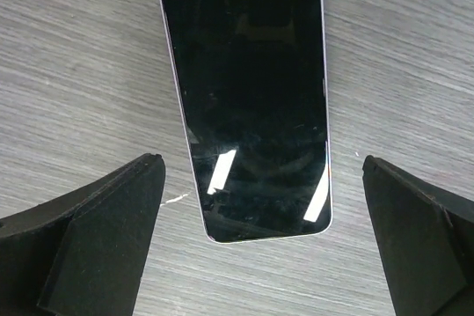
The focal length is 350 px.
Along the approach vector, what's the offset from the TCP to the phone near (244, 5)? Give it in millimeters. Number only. 70
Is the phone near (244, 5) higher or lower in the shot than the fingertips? higher
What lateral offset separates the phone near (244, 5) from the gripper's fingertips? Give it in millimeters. 9 to the left
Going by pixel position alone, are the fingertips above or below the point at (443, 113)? below
